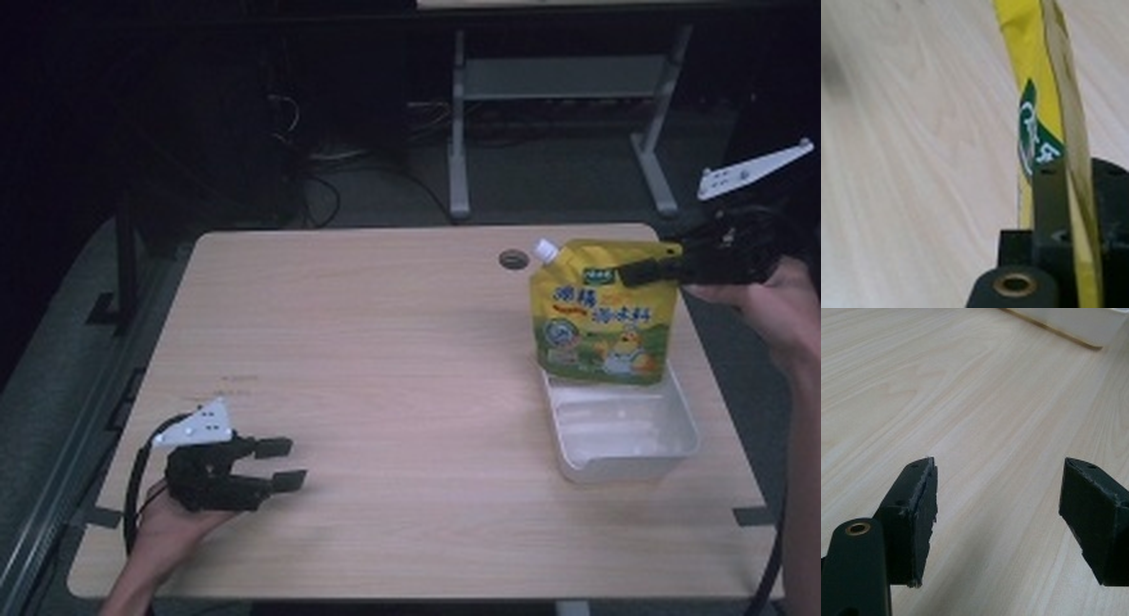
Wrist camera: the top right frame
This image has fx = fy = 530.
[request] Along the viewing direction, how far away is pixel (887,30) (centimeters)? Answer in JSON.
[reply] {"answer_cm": 55.8}
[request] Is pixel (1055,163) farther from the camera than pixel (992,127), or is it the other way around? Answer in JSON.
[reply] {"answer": "pixel (992,127)"}
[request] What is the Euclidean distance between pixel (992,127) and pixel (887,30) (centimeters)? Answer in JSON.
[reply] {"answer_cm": 19.1}
